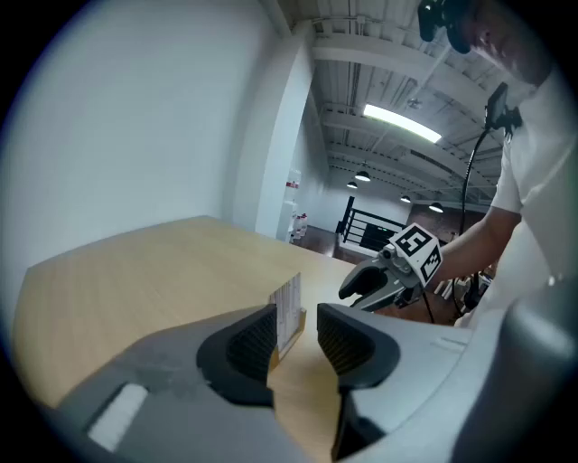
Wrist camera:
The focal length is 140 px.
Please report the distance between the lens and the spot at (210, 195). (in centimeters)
84.5 centimeters
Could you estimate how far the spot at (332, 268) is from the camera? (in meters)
0.542 meters
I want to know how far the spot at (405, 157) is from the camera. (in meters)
2.317 meters
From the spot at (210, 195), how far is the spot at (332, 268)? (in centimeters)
88.5 centimeters
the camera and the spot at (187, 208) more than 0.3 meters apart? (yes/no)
yes
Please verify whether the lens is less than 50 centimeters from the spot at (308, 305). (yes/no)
yes
